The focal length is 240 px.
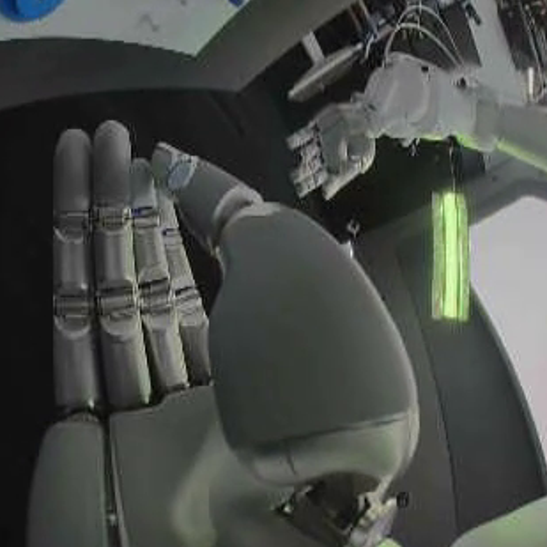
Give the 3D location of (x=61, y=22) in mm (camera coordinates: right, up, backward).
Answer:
(-176, 173, -101)

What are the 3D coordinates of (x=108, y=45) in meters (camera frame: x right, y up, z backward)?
(-0.180, 0.208, -0.175)

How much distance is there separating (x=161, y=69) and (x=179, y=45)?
0.060 m

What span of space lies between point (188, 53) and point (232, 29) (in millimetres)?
94

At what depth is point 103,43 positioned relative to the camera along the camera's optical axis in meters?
0.167

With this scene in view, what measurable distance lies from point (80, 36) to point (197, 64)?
29.2 centimetres

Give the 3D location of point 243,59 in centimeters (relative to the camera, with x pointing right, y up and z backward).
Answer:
(-6.2, 43.6, -50.5)

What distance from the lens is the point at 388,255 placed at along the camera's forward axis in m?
2.608

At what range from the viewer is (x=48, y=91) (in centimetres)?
15.8

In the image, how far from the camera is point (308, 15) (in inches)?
17.69

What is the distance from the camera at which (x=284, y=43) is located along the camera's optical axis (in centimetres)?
55.7

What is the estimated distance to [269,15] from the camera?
0.361 meters

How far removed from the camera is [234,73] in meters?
0.567

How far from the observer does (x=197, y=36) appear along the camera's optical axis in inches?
11.23

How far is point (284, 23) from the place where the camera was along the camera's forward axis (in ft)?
1.418

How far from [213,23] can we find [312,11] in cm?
31.9
